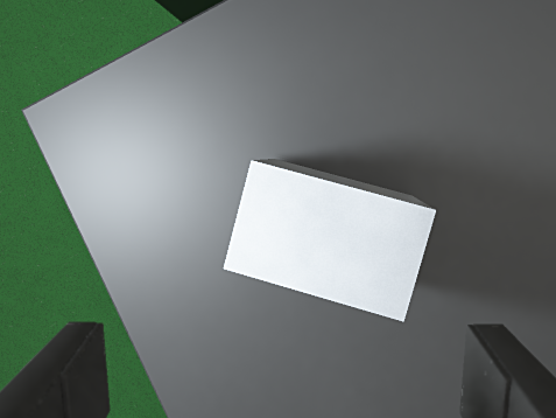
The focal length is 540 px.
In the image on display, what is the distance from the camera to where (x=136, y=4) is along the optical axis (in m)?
1.280

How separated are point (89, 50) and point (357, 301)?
1.225 m

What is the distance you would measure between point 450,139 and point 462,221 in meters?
0.054

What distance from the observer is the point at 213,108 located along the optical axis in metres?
0.366

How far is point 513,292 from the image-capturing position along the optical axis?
355mm

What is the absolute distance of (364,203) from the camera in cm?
27.0

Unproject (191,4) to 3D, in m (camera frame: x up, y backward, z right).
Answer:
(0.442, -1.152, -0.186)

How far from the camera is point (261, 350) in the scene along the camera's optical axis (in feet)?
1.245

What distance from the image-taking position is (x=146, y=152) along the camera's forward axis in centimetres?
37.5

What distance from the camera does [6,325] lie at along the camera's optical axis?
55.26 inches

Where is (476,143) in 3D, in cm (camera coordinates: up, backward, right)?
(4.3, -34.9, 12.8)

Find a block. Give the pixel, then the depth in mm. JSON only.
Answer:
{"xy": [330, 236], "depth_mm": 273}

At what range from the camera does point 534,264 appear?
0.352 metres
